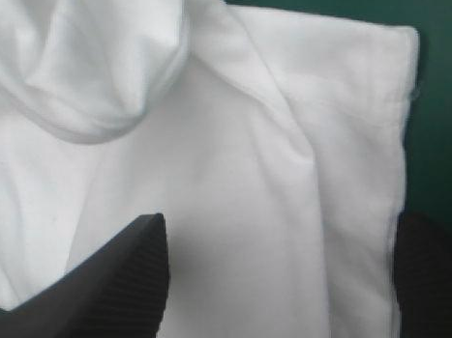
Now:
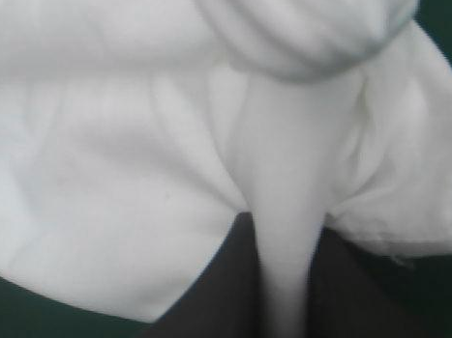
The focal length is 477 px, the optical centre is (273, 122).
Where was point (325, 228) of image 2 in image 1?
on the gripper
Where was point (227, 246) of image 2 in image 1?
on the gripper
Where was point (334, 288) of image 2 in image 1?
on the gripper
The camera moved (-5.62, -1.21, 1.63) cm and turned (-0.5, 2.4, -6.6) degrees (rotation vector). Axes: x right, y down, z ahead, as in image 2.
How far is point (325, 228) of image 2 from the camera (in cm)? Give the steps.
Match in image 1: it moves with the camera, so can't triangulate
Depth ~ 10.9 cm
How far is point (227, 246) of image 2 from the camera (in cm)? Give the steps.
Match in image 1: it moves with the camera, so can't triangulate
Depth ~ 9.9 cm
